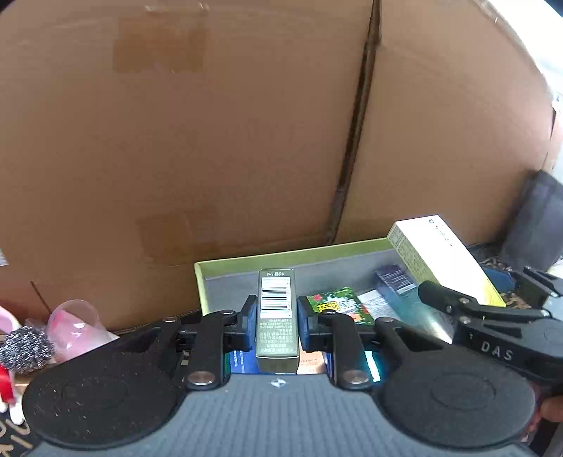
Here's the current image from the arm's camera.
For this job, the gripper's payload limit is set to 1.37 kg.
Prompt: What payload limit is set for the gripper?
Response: The gripper's payload limit is set to 1.37 kg.

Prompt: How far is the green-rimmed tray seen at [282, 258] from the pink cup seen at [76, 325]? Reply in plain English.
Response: Straight-line distance, the green-rimmed tray seen at [282, 258] to the pink cup seen at [76, 325]: 9.3 inches.

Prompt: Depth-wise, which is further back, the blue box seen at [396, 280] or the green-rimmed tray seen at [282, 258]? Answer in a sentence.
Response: Between the green-rimmed tray seen at [282, 258] and the blue box seen at [396, 280], the one that lies farther from the camera is the blue box.

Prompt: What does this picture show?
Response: A black two-jawed gripper holds a slim box over a green-rimmed bin of packages, while another black gripper is by a white and yellow box on the right, in front of a cardboard wall.

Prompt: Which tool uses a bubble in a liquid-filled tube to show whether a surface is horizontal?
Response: A spirit level

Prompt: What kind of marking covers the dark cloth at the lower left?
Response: A light-coloured pattern

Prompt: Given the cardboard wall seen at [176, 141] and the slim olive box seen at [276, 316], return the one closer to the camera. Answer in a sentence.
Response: Of the cardboard wall seen at [176, 141] and the slim olive box seen at [276, 316], the camera is closer to the slim olive box.

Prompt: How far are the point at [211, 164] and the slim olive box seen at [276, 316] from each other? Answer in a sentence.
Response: The Euclidean distance from the point at [211, 164] to the slim olive box seen at [276, 316] measures 5.2 inches.

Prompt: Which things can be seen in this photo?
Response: A black gripper holding a slim box, a green-rimmed bin with packages in it, a cardboard wall, a pink cup, another black gripper and a white and yellow box.

